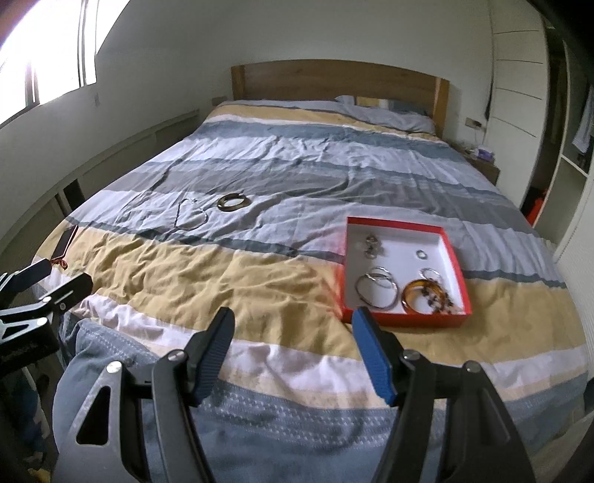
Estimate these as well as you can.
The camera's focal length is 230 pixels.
Q: Could you estimate how far pixel 417,125 is from the camera in centimeters? Number only.
A: 126.2
Q: Pixel 209,348 to pixel 394,409, how far in centimeters? Number only.
A: 23.0
Q: Which is nearer to us in this shot, pixel 124,167 or pixel 394,409?
A: pixel 394,409
Q: How far away from the viewer does pixel 209,348 sit in centimeters? Number only.
A: 8.2
Q: What distance separates pixel 366,123 from the camera in centimeters? Number only.
A: 130.3
Q: What's the range from the camera to pixel 226,191 in centimeters? Number only.
A: 58.4
Q: need distance pixel 417,125 to pixel 226,191
Report lengths in centimeters. Number only.
A: 144.6
Q: Could you estimate how far pixel 228,290 is from the camera in centimeters? Number only.
A: 33.0
